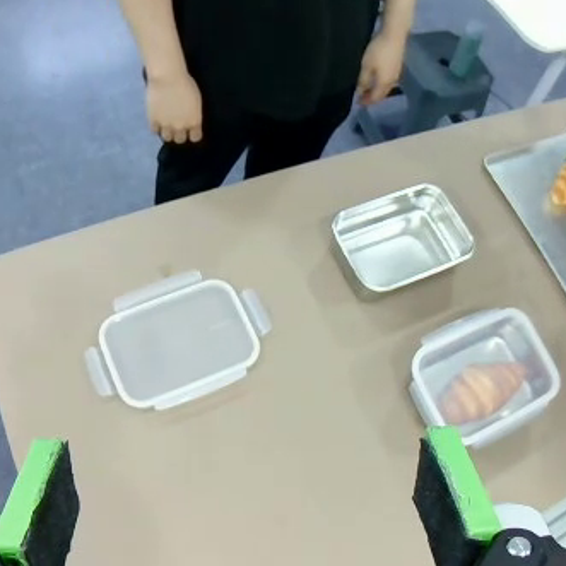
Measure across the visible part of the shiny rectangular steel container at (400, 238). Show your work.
Real size ~ 12.7 cm
Edge pixels: (387, 196), (419, 279)
Size in the image = sqrt((419 - 387)**2 + (279 - 196)**2) = 89 px
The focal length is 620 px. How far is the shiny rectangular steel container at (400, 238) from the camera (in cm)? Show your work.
Distance from the camera = focal length * real size / size in the image = 620 * 12.7 / 89 = 88.5 cm
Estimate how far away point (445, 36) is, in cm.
179.2
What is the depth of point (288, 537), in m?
0.68
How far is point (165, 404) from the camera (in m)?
0.73
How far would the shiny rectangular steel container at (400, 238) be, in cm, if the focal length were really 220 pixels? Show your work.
Distance from the camera = focal length * real size / size in the image = 220 * 12.7 / 89 = 31.4 cm
